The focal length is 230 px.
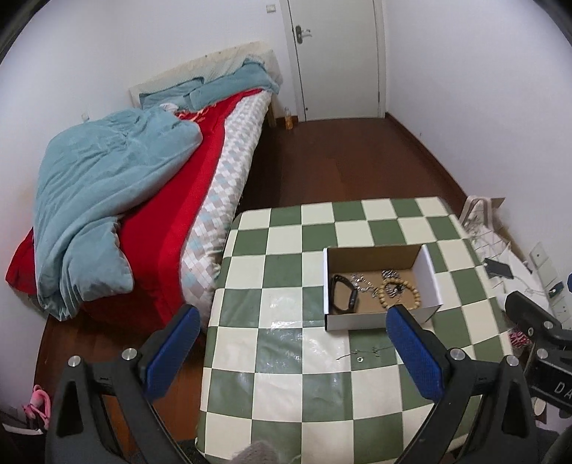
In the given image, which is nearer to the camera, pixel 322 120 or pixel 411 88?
pixel 411 88

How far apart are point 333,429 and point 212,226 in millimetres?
521

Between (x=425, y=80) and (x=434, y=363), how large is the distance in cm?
185.5

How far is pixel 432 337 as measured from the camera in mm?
71

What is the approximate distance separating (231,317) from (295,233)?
9.08 inches

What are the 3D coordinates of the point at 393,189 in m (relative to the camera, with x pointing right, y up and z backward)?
(0.659, 0.268, -1.274)

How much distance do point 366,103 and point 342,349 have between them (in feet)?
7.969

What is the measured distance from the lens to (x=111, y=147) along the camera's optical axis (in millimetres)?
718

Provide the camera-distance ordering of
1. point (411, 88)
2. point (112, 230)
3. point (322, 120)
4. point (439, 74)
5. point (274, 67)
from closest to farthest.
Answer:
1. point (112, 230)
2. point (439, 74)
3. point (411, 88)
4. point (274, 67)
5. point (322, 120)

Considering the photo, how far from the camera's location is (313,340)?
34.1cm

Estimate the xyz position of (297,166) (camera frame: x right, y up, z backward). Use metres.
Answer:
(0.078, 0.464, -1.575)

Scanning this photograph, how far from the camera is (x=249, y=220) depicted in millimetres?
564

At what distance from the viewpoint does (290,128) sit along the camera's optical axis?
211.5cm

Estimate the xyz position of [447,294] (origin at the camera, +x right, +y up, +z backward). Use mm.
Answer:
(308, -118, -344)

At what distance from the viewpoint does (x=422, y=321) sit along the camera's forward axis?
12.28 inches

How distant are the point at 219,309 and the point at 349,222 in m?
0.338

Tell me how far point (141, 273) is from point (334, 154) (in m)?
1.537

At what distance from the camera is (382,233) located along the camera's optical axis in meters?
0.473

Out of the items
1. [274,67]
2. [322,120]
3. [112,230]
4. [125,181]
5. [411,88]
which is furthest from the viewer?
[322,120]

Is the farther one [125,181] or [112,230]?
[125,181]

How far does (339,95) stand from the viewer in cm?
199.8

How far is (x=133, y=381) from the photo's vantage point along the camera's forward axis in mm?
50

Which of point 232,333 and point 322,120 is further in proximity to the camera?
point 322,120
